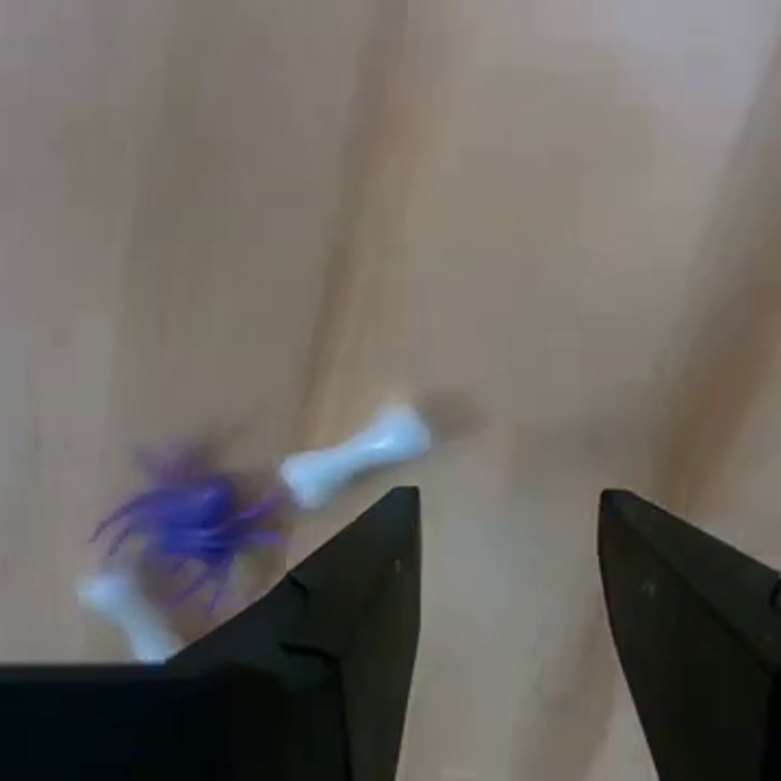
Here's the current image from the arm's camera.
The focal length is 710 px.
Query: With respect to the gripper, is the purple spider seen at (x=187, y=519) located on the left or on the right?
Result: left
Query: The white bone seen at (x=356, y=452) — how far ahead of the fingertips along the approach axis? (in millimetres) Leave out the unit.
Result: 11
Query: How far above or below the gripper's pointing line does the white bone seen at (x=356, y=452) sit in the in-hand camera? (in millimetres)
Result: up 6
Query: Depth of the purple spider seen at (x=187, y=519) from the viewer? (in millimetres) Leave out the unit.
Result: 123
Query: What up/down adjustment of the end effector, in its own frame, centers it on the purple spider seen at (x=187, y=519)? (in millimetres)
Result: down 7
